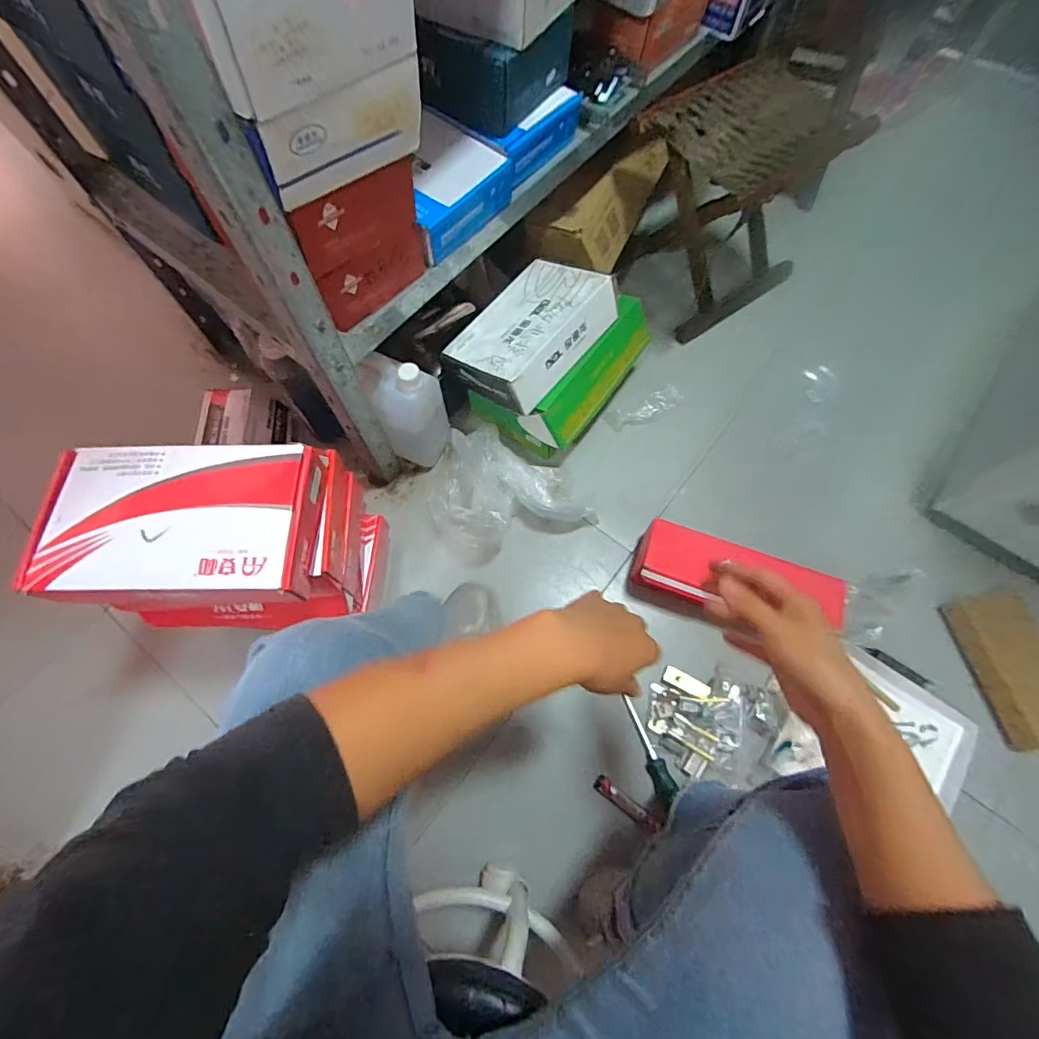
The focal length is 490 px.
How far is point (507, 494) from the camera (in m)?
0.755
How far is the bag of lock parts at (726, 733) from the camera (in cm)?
71.3
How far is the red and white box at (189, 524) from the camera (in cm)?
50.9
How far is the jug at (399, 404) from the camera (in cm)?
75.2
